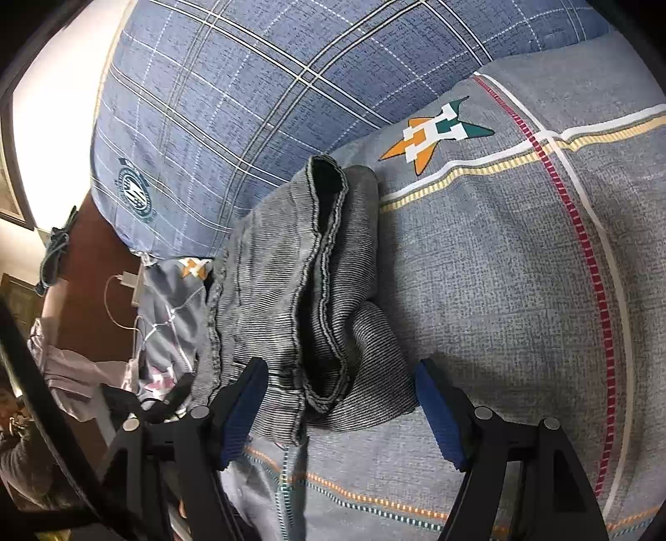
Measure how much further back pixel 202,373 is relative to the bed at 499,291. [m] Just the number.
0.080
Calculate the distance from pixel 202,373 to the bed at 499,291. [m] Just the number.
0.215
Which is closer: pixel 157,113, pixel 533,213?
pixel 533,213
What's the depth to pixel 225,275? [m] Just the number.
0.193
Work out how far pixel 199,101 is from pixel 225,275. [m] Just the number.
0.250
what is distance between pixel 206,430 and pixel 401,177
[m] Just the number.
0.195
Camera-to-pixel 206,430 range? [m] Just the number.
0.067
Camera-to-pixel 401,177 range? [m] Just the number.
0.176
